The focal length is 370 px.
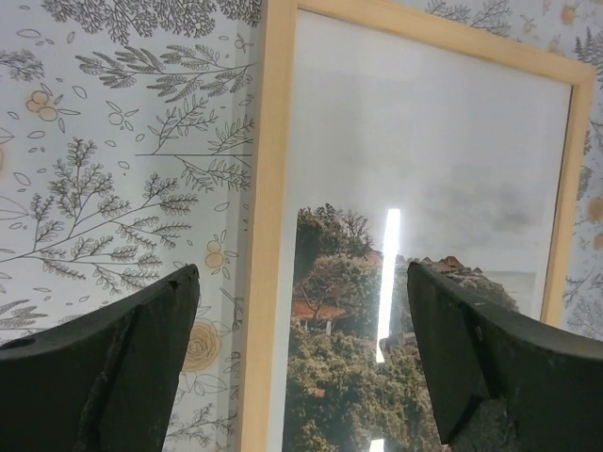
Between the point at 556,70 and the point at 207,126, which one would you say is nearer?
the point at 207,126

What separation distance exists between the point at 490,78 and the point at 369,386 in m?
0.304

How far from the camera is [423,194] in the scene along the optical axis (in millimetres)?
329

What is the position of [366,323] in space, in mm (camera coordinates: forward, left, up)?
(321, -52, -84)

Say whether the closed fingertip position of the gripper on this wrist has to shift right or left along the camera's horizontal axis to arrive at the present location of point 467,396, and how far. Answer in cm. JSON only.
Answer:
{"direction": "right", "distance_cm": 4.3}

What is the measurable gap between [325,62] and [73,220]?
0.209 m

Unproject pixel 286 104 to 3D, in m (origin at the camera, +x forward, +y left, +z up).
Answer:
(0.264, 0.015, 0.088)

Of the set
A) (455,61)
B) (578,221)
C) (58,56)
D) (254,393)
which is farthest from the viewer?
(578,221)

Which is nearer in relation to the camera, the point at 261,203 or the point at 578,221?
the point at 261,203

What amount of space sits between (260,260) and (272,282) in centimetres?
2.1

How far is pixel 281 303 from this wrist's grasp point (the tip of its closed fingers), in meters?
0.147

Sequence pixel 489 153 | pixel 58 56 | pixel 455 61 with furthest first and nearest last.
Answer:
pixel 489 153
pixel 455 61
pixel 58 56

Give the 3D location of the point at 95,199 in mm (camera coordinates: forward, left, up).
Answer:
(236, 136, 18)

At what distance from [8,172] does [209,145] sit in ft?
0.393

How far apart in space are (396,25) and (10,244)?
1.041 ft

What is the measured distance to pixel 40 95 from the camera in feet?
0.718

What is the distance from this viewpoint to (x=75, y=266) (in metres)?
0.236

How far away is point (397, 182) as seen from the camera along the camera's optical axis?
31.8 cm

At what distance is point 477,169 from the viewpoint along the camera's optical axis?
349mm

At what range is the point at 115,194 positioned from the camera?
9.43 inches

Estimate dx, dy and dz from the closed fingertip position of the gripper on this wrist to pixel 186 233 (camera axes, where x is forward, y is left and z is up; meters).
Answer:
(0.109, 0.083, 0.015)

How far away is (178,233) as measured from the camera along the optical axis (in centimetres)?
25.7

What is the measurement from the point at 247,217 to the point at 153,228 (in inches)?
2.57

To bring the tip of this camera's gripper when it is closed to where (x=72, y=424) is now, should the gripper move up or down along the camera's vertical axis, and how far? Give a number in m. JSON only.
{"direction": "down", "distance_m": 0.018}

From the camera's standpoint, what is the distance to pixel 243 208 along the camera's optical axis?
10.70 inches

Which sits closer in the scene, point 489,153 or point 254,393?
point 254,393

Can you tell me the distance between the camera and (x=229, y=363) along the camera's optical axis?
0.922 ft
